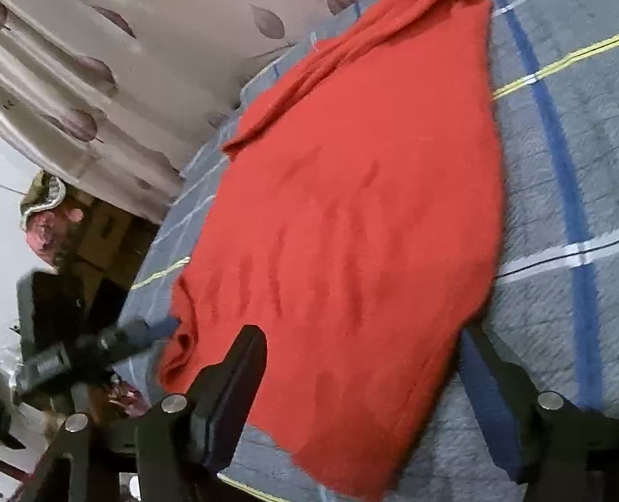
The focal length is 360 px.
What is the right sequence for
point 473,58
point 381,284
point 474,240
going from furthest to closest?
point 473,58 > point 381,284 > point 474,240

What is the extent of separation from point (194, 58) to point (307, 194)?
2.096ft

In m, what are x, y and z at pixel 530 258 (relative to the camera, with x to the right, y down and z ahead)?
(0.077, 0.003, 0.109)

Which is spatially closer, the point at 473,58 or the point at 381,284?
the point at 381,284

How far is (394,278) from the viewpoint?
148 mm

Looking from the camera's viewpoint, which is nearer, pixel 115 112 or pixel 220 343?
pixel 220 343

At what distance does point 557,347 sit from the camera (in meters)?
0.088

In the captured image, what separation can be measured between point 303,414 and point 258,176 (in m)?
0.257

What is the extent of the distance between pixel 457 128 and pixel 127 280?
1333 millimetres

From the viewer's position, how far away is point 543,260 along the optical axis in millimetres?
105

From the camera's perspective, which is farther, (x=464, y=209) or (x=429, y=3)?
(x=429, y=3)

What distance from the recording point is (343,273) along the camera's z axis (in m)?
0.167

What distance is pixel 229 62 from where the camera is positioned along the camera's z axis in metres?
0.684

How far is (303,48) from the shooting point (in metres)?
0.571

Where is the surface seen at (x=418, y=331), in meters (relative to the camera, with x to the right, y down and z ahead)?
(0.039, 0.029, 0.124)

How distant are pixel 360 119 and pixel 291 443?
0.212m

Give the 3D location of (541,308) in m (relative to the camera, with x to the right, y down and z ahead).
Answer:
(0.074, 0.019, 0.098)

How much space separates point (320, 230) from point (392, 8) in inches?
9.89

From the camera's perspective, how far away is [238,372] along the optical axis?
95 mm

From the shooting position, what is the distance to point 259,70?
2.264ft

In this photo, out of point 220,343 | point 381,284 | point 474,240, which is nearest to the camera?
point 474,240

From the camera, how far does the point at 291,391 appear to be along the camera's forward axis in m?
0.160

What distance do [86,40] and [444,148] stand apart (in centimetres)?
88.0
